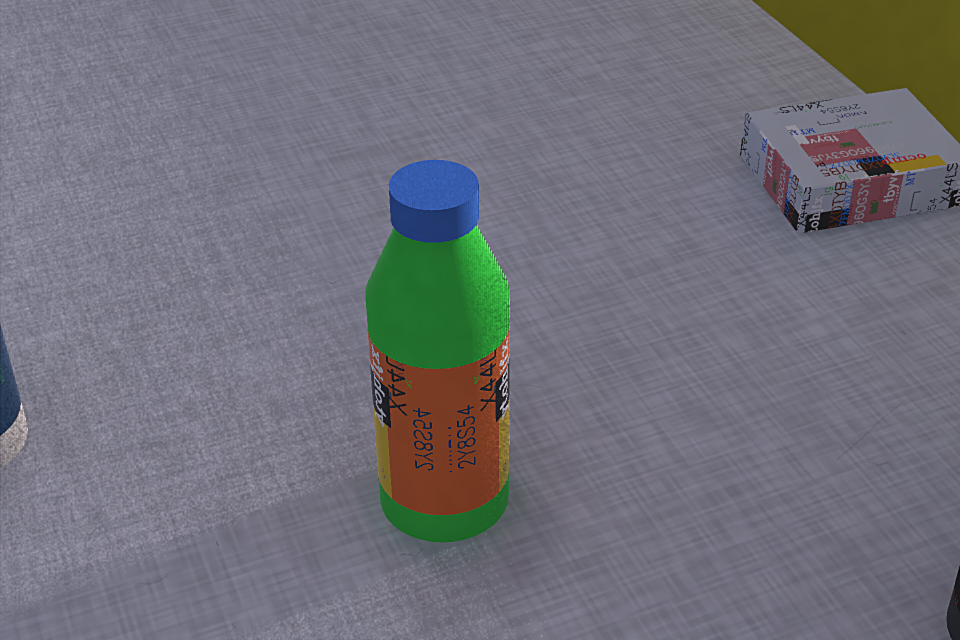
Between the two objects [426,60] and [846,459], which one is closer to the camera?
[846,459]

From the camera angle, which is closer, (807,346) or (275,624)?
(275,624)

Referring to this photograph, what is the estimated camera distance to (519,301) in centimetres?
69.0

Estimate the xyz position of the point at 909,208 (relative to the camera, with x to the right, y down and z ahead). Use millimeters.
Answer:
(209, -54, 737)

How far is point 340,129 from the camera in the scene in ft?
2.646

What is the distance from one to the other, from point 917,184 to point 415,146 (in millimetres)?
254

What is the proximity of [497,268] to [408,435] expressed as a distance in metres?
0.070

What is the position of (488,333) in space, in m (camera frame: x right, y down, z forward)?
(0.003, 0.005, 0.521)

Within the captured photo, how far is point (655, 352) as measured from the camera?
0.662 m

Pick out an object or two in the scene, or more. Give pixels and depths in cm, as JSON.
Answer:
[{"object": "box", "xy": [852, 159], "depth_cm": 73.1}]

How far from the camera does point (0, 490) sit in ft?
1.968

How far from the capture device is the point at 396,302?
0.513m

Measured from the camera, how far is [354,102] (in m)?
0.828

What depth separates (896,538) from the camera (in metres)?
0.575

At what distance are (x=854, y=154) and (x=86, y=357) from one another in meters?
0.374

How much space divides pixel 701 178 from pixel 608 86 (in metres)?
0.101

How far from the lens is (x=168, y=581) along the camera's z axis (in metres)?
0.562

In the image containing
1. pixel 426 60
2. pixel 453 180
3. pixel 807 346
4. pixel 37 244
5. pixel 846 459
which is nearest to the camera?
pixel 453 180
